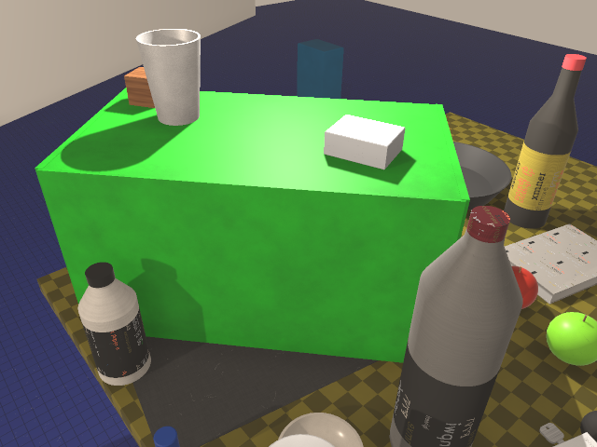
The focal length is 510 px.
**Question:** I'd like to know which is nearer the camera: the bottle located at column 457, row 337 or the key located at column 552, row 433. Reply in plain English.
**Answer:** The bottle is closest.

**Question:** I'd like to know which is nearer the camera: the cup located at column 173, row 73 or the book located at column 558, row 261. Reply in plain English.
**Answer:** The cup is closest.

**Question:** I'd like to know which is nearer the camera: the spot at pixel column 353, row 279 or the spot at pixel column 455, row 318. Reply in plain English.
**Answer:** The spot at pixel column 455, row 318 is closest.

